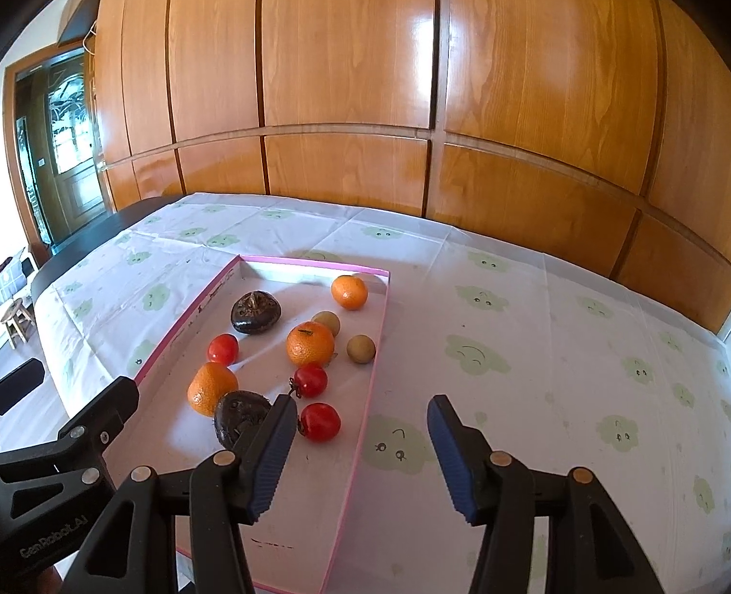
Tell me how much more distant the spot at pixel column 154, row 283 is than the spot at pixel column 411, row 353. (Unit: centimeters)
by 8.4 cm

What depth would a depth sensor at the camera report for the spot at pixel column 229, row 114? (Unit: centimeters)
55.7 cm from the camera.

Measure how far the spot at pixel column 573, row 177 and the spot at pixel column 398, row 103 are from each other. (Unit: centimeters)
About 31.4 cm apart.

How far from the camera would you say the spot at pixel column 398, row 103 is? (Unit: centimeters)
About 42.8 cm.

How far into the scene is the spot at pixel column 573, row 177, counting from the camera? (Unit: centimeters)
Approximately 36.6 cm.

